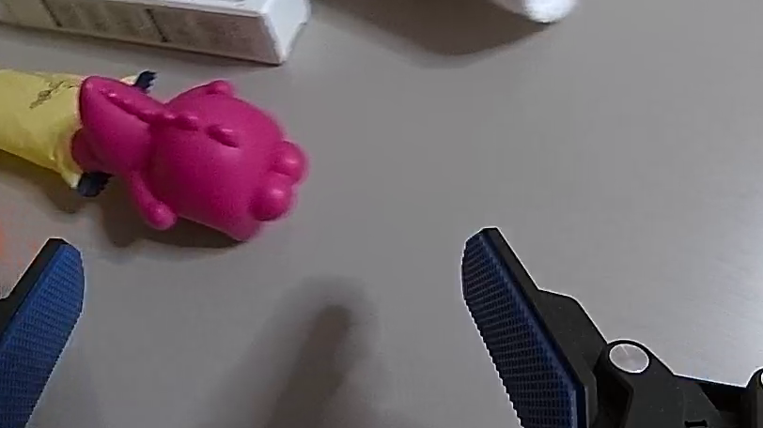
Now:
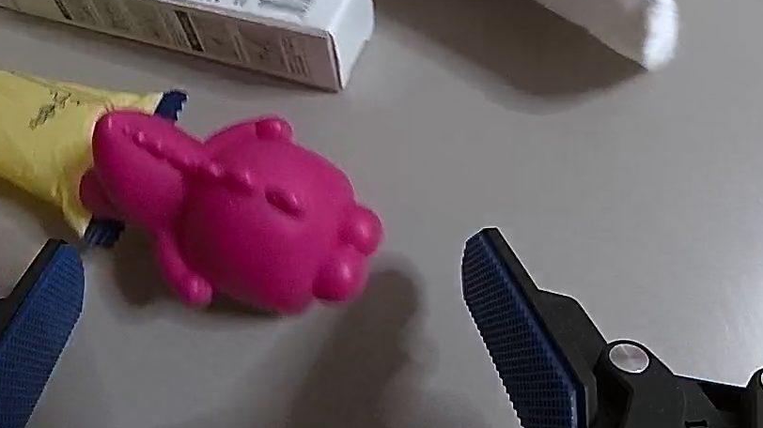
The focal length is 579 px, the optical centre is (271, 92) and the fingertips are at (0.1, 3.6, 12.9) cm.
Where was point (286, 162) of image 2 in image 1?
[225, 108]
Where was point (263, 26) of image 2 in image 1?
[212, 14]
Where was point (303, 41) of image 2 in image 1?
[245, 23]
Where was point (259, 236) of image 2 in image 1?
[207, 167]
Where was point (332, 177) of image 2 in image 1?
[264, 121]
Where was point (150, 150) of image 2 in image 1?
[120, 105]
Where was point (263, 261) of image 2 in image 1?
[210, 187]
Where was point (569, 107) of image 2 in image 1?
[471, 63]
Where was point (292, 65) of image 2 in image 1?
[239, 45]
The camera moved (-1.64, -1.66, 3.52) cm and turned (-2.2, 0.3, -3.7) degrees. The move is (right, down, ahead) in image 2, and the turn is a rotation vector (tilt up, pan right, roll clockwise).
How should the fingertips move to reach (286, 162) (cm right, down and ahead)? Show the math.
In image 1: (225, 108)
Lens distortion: small
Without the rotation = (225, 108) rotated by (2.2, -0.3, 3.7) degrees = (222, 83)
Parallax in y = 83 - 162 = -79 px
Pixels from centre = 83 - 92 = -9 px
Depth = (focal length · move down - pixels from centre · move ahead) / parallax = (579 · (-1.66) - (-9) · 3.52) / (-79) = (-961.14 - (-31.68)) / (-79) = -929.46 / (-79) = 11.8 cm
Right of the camera = (x - centre x) · depth / focal length = (286 - 271) · 11.8 / 579 = 0.3 cm
Down from the camera = (y - centre y) · depth / focal length = (162 - 92) · 11.8 / 579 = 1.4 cm
From the fingertips = (right, down, depth) - fingertips = (0.3, 1.4, 11.8) - (0.1, 3.6, 12.9) = (0.2, -2.2, -1.1) cm
Between the fingers? no
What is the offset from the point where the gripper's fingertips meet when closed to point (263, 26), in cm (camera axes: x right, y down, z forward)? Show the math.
In image 1: (212, 14)
Lens distortion: small
Without the rotation = (212, 14) rotated by (2.2, -0.3, 3.7) degrees = (214, -13)
Parallax in x = 214 - 263 = -49 px
Pixels from centre = 214 - 271 = -57 px
Depth = (focal length · move right - pixels from centre · move ahead) / parallax = (579 · (-1.64) - (-57) · 3.52) / (-49) = (-949.56 - (-200.64)) / (-49) = -748.92 / (-49) = 15.3 cm
Right of the camera = (x - centre x) · depth / focal length = (263 - 271) · 15.3 / 579 = -0.2 cm
Down from the camera = (y - centre y) · depth / focal length = (26 - 92) · 15.3 / 579 = -1.7 cm
From the fingertips = (right, down, depth) - fingertips = (-0.2, -1.7, 15.3) - (0.1, 3.6, 12.9) = (-0.3, -5.3, 2.4) cm
Between the fingers? no
